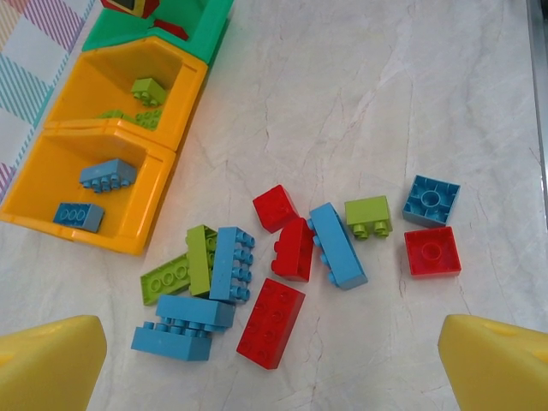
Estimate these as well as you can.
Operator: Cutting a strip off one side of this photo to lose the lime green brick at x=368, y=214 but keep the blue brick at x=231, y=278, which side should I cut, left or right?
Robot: right
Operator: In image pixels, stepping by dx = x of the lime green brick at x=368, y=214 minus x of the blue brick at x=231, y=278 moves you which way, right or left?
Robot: right
